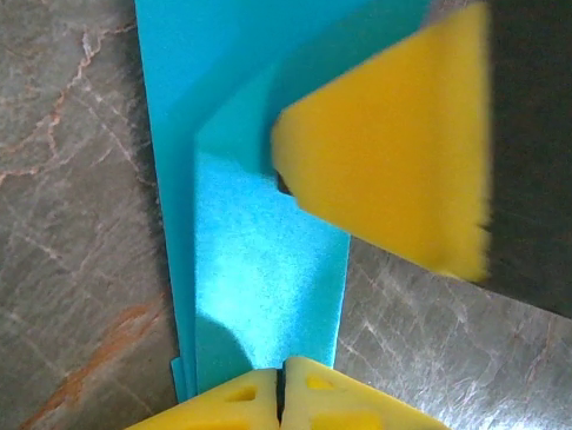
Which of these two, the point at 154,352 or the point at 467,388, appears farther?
the point at 467,388

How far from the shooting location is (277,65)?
0.326ft

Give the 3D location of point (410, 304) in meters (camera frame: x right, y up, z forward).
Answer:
(0.033, -0.023, 0.121)

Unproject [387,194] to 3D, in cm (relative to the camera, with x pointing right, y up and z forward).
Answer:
(1.4, 0.3, 6.5)

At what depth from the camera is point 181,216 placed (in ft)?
0.283

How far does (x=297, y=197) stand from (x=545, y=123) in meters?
0.038

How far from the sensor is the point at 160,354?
84 mm

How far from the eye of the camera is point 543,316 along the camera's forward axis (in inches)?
6.20

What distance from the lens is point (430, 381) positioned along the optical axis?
0.123m

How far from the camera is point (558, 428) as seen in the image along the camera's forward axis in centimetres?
15.8

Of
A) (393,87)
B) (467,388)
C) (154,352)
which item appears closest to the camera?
(393,87)

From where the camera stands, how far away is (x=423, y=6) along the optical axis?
0.131 meters

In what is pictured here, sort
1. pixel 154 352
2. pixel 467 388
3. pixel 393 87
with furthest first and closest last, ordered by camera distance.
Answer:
pixel 467 388 → pixel 154 352 → pixel 393 87

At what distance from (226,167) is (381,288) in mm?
52

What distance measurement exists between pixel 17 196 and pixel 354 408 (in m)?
0.063

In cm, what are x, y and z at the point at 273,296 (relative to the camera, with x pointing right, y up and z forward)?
(-0.3, -1.7, 9.5)

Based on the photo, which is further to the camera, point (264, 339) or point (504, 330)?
point (504, 330)

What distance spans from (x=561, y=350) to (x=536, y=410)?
0.084 ft

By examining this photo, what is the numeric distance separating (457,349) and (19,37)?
0.127 m

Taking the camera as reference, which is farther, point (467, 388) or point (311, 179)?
point (467, 388)

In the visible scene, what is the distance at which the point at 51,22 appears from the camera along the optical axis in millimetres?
78

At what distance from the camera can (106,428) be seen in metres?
0.078
